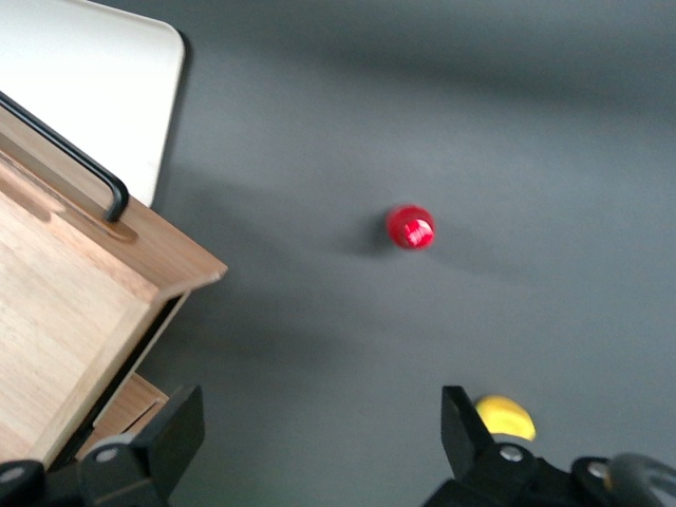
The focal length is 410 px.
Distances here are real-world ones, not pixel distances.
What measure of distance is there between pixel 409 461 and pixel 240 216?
0.449 meters

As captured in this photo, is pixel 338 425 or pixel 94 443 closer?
pixel 94 443

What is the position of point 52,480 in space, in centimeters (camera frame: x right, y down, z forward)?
(-7.0, 5.5, 9.8)

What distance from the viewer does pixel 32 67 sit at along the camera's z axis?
1.863 feet

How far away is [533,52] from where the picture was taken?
53.4cm

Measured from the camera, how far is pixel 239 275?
1.952 feet

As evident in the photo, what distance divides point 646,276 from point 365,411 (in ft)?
1.460

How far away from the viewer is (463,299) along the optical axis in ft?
1.910

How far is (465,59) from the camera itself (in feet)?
1.771

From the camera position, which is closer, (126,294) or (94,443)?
(126,294)

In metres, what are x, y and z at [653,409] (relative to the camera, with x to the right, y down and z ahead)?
(0.455, 0.228, 0.590)

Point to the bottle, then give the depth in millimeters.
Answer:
(410, 228), 401 millimeters

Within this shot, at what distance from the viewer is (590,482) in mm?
90

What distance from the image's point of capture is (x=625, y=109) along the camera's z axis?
21.15 inches

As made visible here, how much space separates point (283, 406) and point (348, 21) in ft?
1.827

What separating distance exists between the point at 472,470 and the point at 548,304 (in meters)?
0.550

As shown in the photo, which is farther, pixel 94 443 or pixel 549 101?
pixel 549 101

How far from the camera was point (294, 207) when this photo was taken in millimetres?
577
